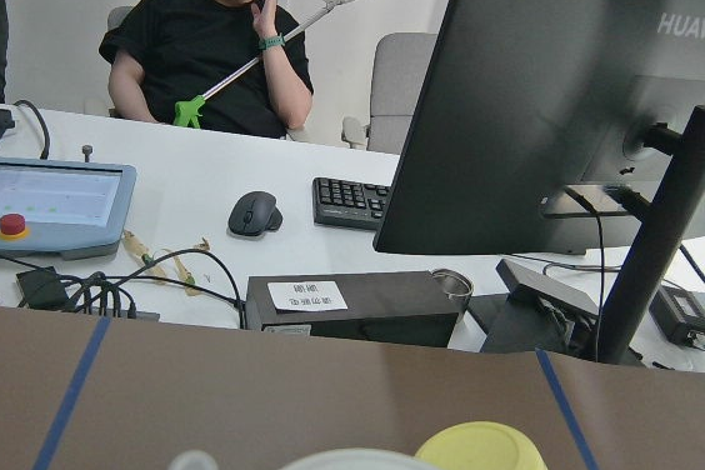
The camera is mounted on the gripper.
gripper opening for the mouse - 7.4 centimeters
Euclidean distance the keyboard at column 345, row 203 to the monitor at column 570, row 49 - 47.4 centimeters
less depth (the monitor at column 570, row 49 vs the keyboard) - the monitor
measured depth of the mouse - 84.1 centimeters
